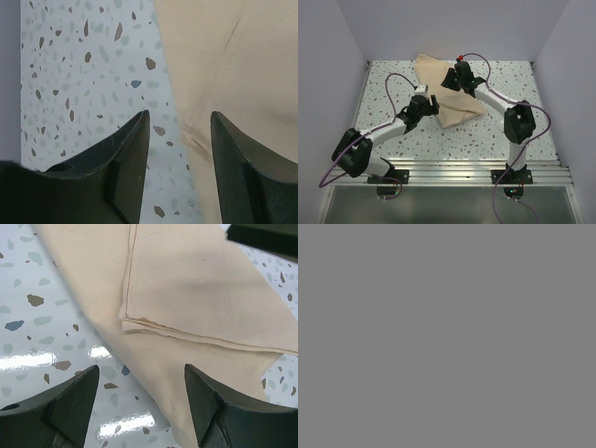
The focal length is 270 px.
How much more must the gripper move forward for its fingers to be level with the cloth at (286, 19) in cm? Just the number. 10.4
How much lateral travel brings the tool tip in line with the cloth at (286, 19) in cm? 8.9 to the right
